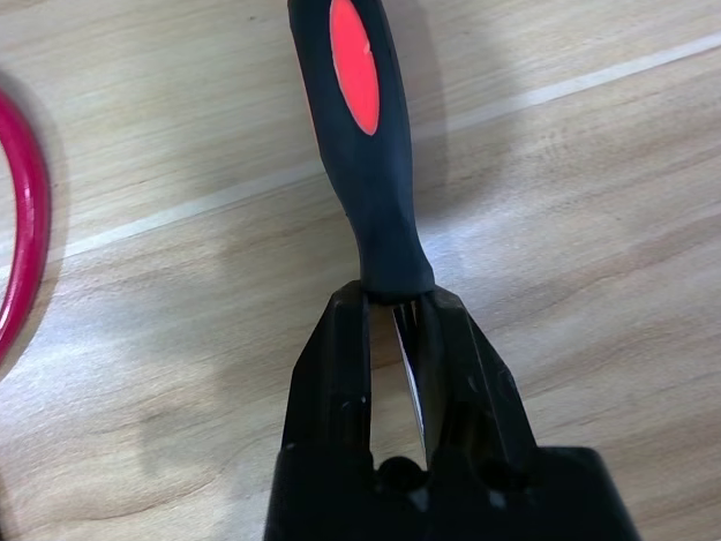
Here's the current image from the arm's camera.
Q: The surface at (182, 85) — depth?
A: 12.3 cm
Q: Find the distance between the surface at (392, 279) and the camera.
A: 10.8 cm
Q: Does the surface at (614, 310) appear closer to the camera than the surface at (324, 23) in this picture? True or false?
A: false
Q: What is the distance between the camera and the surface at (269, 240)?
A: 12.4 cm
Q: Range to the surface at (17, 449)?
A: 12.3 cm
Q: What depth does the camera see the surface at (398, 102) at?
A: 10.6 cm
